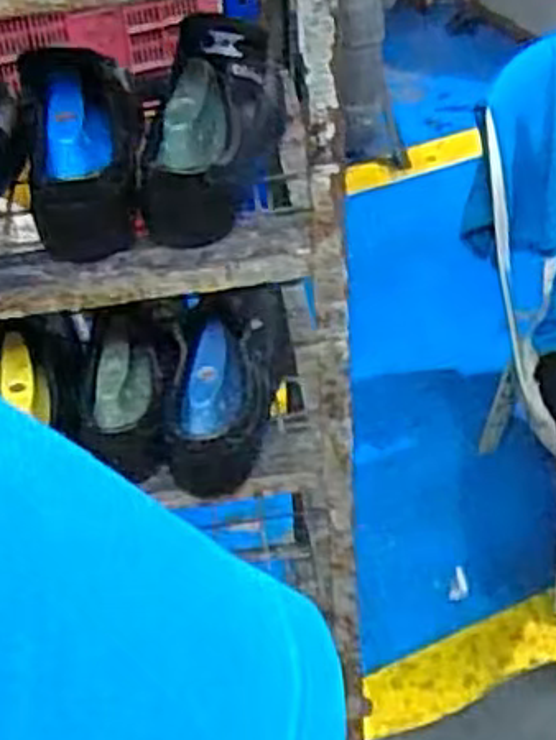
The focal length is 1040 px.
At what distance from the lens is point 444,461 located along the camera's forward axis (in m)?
1.88

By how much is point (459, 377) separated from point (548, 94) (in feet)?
2.15

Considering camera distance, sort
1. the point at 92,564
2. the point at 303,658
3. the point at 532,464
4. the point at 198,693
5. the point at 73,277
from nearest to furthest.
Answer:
the point at 92,564
the point at 198,693
the point at 303,658
the point at 73,277
the point at 532,464

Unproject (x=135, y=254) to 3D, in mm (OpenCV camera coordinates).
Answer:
(-107, -88, 773)

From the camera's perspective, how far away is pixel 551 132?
1.51 meters

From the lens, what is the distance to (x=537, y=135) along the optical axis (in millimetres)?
1515

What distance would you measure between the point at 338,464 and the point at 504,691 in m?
0.78

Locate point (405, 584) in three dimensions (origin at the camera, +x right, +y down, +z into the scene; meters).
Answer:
(0.206, 0.341, 1.753)

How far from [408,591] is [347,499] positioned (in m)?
0.85

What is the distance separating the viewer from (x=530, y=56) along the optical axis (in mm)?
1445

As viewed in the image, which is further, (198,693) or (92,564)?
(198,693)

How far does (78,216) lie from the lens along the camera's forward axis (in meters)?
0.75

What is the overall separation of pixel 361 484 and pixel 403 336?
1.159ft

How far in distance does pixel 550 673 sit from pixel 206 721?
4.523 feet

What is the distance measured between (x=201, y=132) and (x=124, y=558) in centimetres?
53.3

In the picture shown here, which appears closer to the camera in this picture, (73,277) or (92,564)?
(92,564)

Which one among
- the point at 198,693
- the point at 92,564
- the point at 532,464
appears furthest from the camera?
the point at 532,464

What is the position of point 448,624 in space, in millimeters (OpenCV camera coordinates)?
(269, 395, 1723)

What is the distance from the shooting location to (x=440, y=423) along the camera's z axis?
1.92 metres

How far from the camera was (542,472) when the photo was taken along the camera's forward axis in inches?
71.23

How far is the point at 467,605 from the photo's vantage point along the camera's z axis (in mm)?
1725

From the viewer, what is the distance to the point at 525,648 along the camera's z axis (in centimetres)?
159.4
